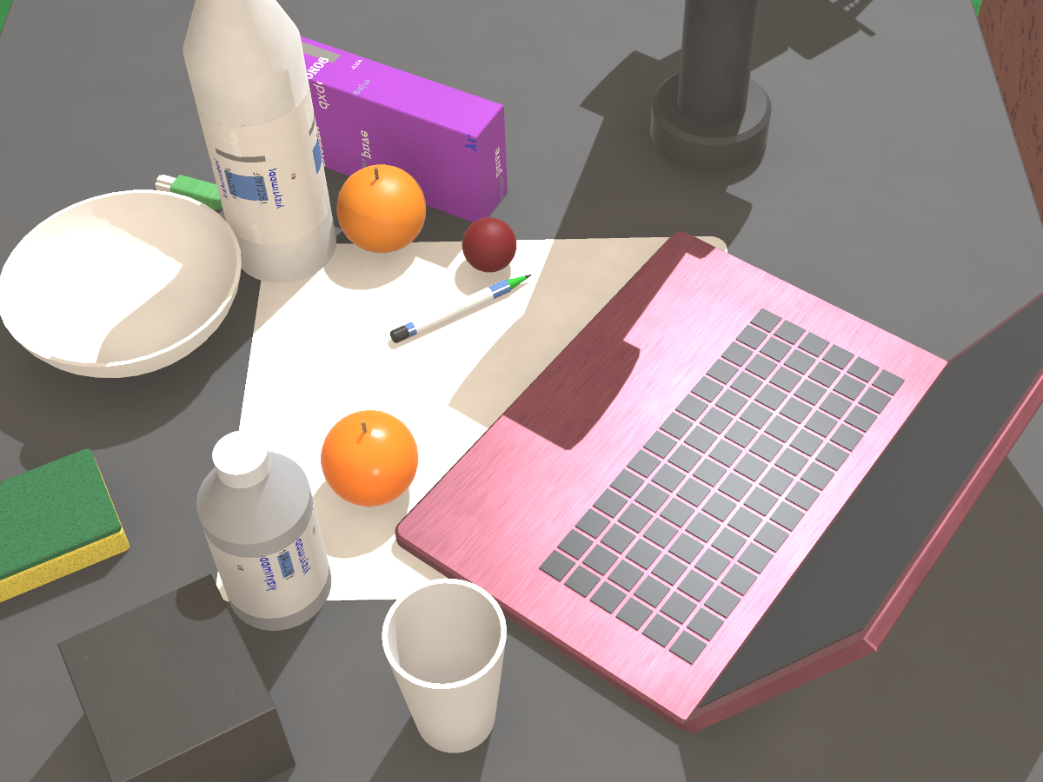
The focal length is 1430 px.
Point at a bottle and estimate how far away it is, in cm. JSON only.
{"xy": [263, 533], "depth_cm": 79.3}
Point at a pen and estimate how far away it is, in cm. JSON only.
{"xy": [455, 308], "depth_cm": 101.8}
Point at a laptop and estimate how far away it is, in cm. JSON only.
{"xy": [727, 483], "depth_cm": 91.3}
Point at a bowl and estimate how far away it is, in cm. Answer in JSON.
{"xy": [121, 283], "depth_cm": 104.8}
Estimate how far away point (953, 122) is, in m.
1.14
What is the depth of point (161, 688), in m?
0.77
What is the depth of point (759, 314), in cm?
100.1
